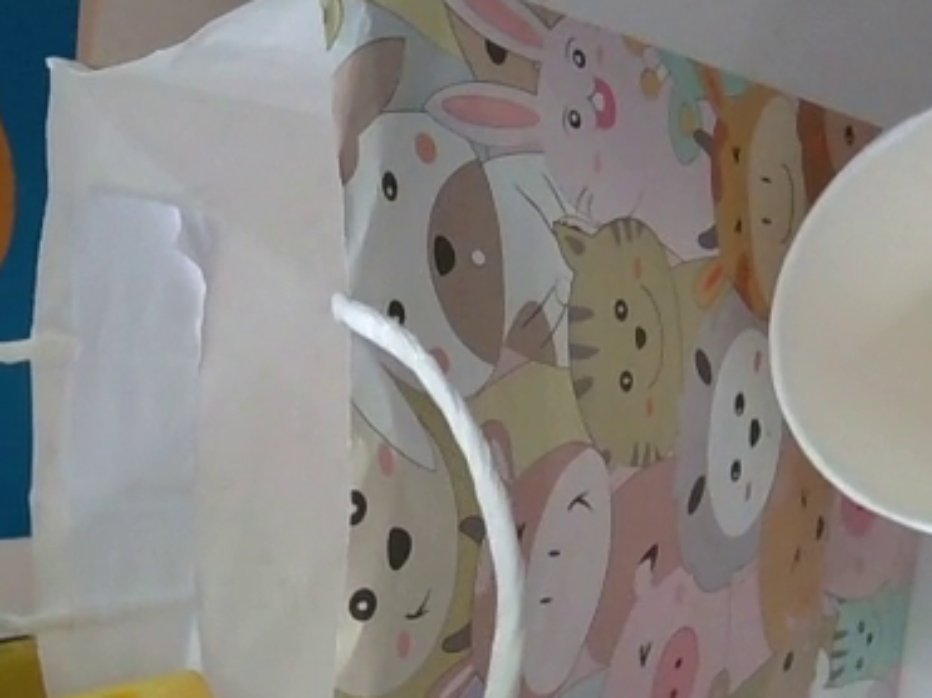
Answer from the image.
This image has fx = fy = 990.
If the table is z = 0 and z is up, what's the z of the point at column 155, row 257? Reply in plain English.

Measured up from the table, the point at column 155, row 257 is at 23.7 cm.

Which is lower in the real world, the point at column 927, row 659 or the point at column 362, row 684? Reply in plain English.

Of the point at column 927, row 659 and the point at column 362, row 684, the point at column 927, row 659 is lower.

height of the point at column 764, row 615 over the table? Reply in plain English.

Relative to the table, the height of the point at column 764, row 615 is 10.2 cm.

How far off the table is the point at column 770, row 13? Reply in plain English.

The point at column 770, row 13 is 0.0 cm above the table.

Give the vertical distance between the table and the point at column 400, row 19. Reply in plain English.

Relative to the table, the height of the point at column 400, row 19 is 25.3 cm.

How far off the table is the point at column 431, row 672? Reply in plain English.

Measured up from the table, the point at column 431, row 672 is at 24.2 cm.

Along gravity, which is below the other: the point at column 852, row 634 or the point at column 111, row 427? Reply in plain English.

The one that's lower is the point at column 852, row 634.

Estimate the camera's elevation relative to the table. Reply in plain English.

The lens's height over the table is 36.0 cm.

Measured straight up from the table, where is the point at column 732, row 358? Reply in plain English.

The point at column 732, row 358 is 13.9 cm above the table.

